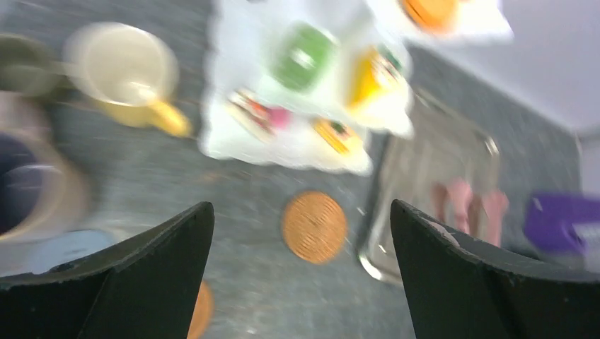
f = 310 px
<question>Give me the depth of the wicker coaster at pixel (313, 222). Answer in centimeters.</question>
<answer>approximately 43.7 cm</answer>
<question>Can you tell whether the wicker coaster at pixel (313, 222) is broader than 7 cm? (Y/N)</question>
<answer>Y</answer>
